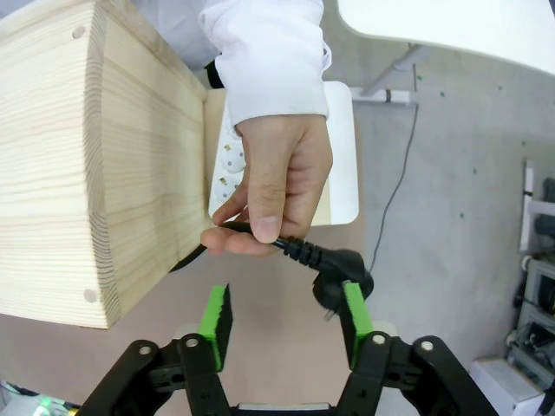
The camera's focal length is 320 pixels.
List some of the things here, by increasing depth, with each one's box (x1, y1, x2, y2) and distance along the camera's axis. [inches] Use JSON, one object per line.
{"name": "wooden box", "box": [0, 0, 225, 328], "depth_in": 6.2}
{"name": "white power strip", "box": [209, 81, 359, 224], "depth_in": 15.0}
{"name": "white cardboard box", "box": [470, 357, 545, 416], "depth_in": 44.7}
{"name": "gray metal shelf", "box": [508, 260, 555, 386], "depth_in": 51.2}

